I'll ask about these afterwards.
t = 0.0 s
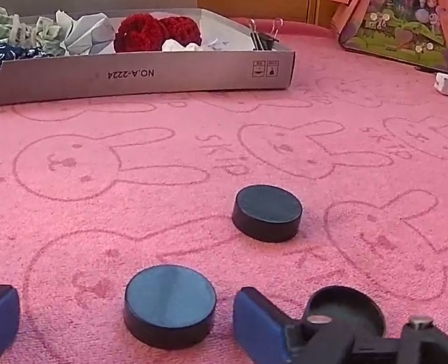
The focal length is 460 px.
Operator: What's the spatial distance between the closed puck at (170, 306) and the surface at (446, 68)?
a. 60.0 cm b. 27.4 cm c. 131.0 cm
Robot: a.
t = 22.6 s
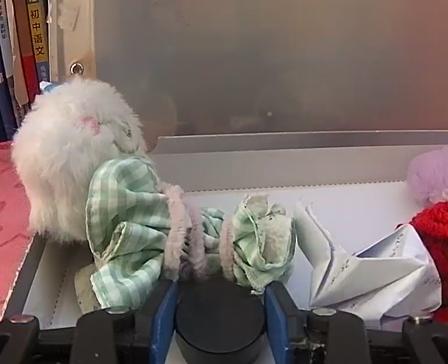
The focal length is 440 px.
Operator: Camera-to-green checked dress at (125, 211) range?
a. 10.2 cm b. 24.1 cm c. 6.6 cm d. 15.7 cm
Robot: d.
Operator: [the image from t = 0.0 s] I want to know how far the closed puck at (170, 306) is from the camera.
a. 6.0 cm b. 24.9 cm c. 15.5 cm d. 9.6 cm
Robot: c.
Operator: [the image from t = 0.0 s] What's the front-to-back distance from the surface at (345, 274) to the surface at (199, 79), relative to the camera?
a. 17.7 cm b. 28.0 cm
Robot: a.
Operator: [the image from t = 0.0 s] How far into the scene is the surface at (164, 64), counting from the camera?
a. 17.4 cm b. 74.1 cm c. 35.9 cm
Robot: c.
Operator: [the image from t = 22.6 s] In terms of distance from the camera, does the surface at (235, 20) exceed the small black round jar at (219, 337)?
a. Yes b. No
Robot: a.
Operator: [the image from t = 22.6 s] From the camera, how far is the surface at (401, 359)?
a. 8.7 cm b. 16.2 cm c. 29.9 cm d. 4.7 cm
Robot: a.
